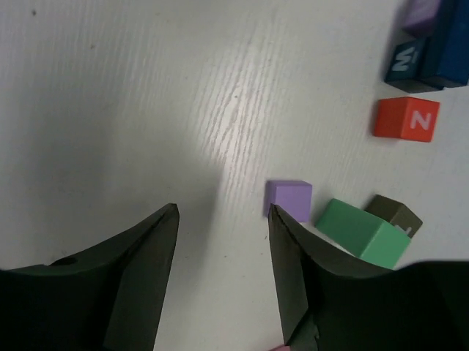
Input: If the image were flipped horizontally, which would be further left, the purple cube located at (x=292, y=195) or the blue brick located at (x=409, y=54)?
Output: the blue brick
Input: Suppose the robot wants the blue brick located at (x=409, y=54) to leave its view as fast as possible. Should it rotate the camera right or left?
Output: left
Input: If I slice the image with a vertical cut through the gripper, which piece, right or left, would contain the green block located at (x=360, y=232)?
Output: right
